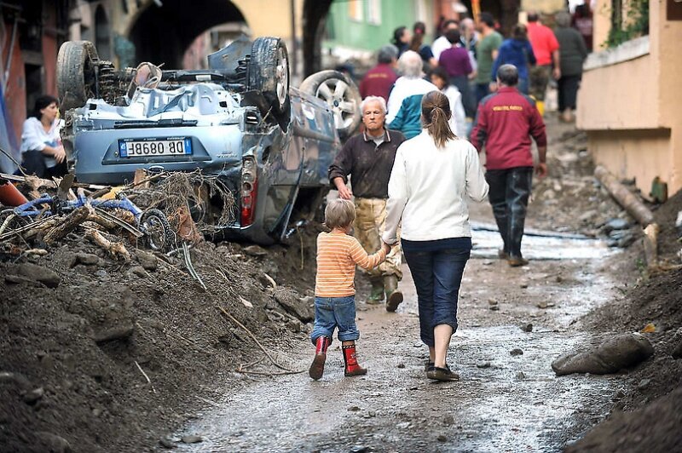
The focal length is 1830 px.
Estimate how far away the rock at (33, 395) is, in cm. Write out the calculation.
Endpoints: (25, 402), (43, 388)
Actual size ≈ 11.0 cm
Size in pixels = √((43 - 25)² + (402 - 388)²) = 23 px
Distance from the camera = focal length · actual size / size in pixels = 1830 · 11.0 / 23 = 875.2 cm
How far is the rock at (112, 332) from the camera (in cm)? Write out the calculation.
Endpoints: (93, 337), (134, 329)
Actual size ≈ 24.2 cm
Size in pixels = √((134 - 93)² + (337 - 329)²) = 42 px
Distance from the camera = focal length · actual size / size in pixels = 1830 · 24.2 / 42 = 1054.4 cm
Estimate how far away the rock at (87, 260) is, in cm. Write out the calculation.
Endpoints: (75, 257), (99, 259)
Actual size ≈ 15.6 cm
Size in pixels = √((99 - 75)² + (259 - 257)²) = 24 px
Distance from the camera = focal length · actual size / size in pixels = 1830 · 15.6 / 24 = 1189.5 cm
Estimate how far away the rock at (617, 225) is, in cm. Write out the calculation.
Endpoints: (602, 227), (629, 225)
Actual size ≈ 34.4 cm
Size in pixels = √((629 - 602)² + (227 - 225)²) = 27 px
Distance from the camera = focal length · actual size / size in pixels = 1830 · 34.4 / 27 = 2331.6 cm
